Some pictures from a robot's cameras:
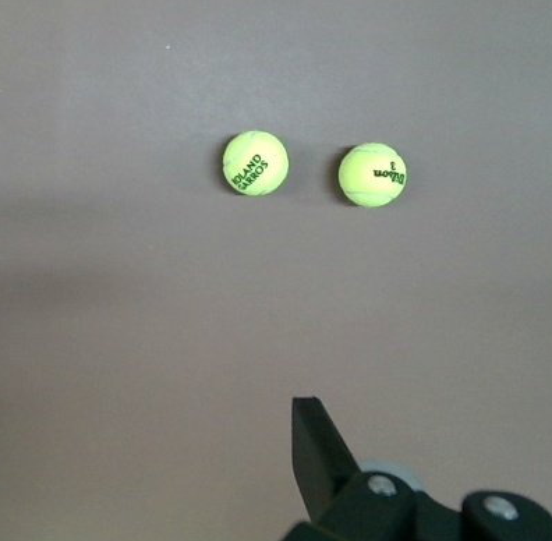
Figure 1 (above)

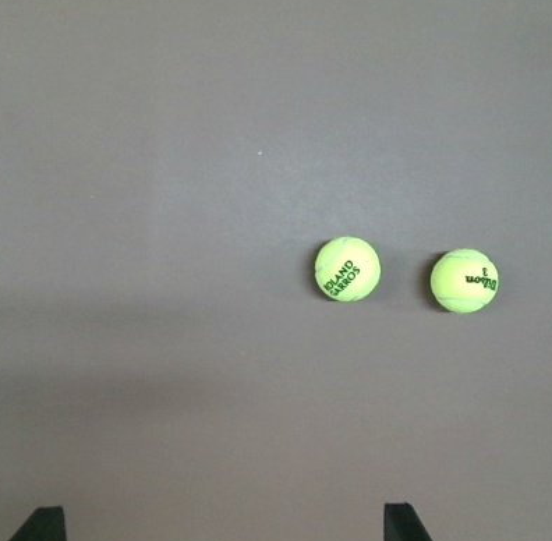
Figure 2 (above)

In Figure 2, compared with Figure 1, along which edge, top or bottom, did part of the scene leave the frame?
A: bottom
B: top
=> A
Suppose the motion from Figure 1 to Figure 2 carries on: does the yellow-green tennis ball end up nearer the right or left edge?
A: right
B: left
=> A
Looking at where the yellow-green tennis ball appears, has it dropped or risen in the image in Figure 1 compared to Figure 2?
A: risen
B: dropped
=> A
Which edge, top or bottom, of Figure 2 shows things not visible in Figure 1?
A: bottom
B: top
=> B
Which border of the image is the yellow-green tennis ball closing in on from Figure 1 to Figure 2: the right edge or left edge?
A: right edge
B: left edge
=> A
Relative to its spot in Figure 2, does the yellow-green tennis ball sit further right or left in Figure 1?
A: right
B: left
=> B
